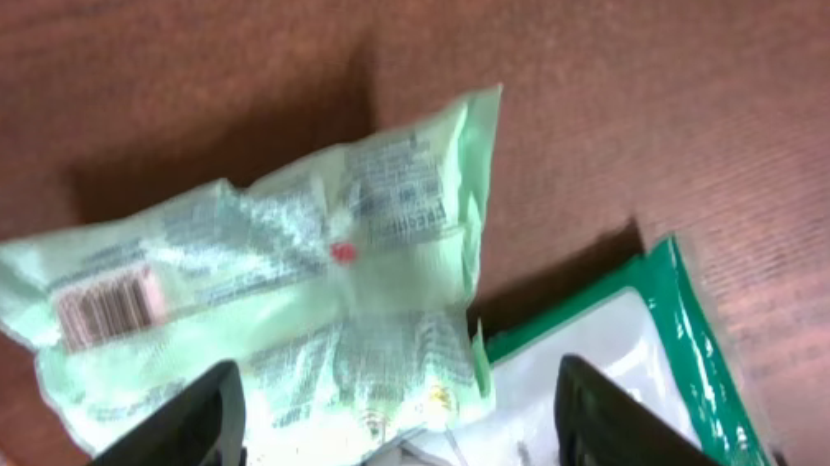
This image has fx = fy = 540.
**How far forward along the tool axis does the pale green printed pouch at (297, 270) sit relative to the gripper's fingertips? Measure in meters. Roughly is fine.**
0.03 m

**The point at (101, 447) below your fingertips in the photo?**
yes

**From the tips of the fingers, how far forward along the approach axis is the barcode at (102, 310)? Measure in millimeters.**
24 mm

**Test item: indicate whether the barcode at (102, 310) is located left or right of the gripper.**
left

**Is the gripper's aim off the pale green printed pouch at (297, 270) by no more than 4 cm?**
yes

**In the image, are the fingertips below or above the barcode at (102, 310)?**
below

